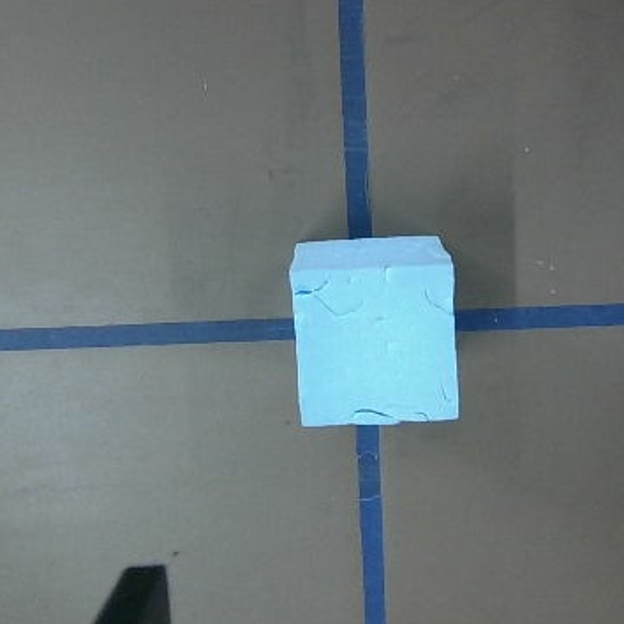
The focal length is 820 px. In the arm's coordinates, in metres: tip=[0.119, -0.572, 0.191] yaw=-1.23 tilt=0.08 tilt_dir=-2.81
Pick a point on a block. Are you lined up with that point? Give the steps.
Block: at (374, 300)
Where the gripper would land: (385, 365)
Offset right in the image ≈ -0.004 m
Offset up in the image ≈ 0.025 m
Image right, in the arm's axes = (cos(yaw), sin(yaw)) = (cos(-1.23), sin(-1.23)) = (0.334, -0.942)
Image up, in the arm's axes = (-sin(yaw), cos(yaw)) = (0.942, 0.334)
Move = offset right × image right + offset up × image up = -0.004 × (0.334, -0.942) + 0.025 × (0.942, 0.334) = (0.022, 0.012) m
New position = tip + move = (0.119, -0.572) + (0.022, 0.012) = (0.141, -0.560) m
Distance to move = √(0.022² + 0.012²) = 0.025 m
Lined up (within 0.02 m)? 0.025 ≥ 0.02, so no
